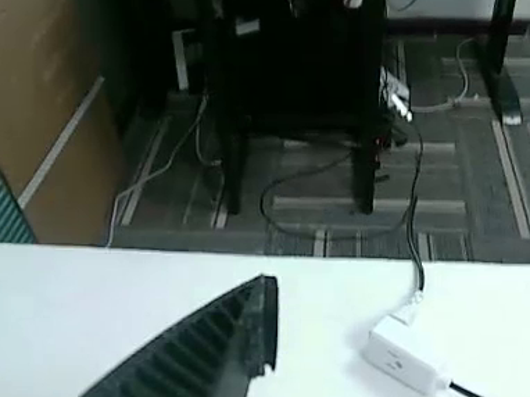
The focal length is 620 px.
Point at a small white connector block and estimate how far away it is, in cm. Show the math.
Pixel: (397, 350)
Endpoints: (370, 332), (445, 379)
Apparent size = sqrt((445 - 370)**2 + (379 - 332)**2) = 89 px
Real size ~ 5.2 cm
Depth = focal length * real size / apparent size = 620 * 5.2 / 89 = 36.2 cm
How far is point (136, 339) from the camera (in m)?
0.430
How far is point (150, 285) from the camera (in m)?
0.463
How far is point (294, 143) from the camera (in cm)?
167.2
